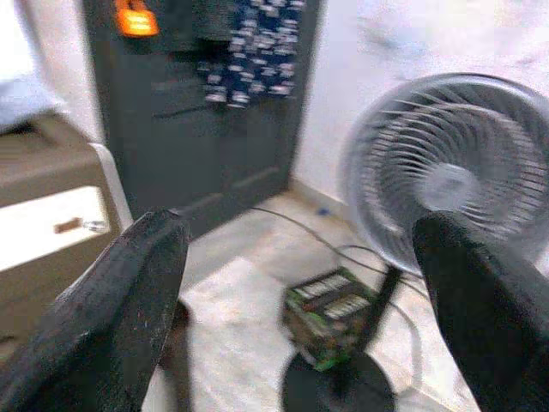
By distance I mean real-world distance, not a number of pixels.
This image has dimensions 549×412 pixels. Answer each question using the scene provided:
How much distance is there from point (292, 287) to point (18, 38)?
773mm

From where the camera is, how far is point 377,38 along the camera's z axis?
112.8cm

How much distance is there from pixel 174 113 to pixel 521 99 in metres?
0.777

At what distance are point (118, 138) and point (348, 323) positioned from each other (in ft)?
2.368

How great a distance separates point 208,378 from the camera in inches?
33.85

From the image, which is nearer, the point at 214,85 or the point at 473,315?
the point at 473,315

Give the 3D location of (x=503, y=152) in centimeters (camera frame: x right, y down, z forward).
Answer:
(27.0, -5.8, 40.8)

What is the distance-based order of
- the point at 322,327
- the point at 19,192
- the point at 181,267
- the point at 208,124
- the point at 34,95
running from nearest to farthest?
the point at 181,267
the point at 19,192
the point at 34,95
the point at 322,327
the point at 208,124

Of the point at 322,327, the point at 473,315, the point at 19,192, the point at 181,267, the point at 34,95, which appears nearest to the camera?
the point at 473,315

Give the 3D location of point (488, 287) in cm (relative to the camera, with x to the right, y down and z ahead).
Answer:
(4.2, 1.7, 6.8)

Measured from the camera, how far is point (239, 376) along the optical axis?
34.37 inches

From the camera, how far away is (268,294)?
3.523 feet

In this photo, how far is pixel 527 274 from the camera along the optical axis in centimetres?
6.6

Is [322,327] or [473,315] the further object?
[322,327]

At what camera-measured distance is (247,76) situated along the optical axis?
0.932 metres

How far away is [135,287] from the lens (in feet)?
0.218

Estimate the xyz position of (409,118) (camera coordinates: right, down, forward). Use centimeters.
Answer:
(16.7, -10.3, 42.7)

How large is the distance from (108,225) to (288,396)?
27.10 inches

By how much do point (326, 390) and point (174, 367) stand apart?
1.466ft

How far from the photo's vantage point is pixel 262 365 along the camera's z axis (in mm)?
899

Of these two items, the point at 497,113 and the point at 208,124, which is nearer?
the point at 497,113

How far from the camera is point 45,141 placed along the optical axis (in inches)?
14.87

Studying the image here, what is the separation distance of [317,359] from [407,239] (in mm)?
524
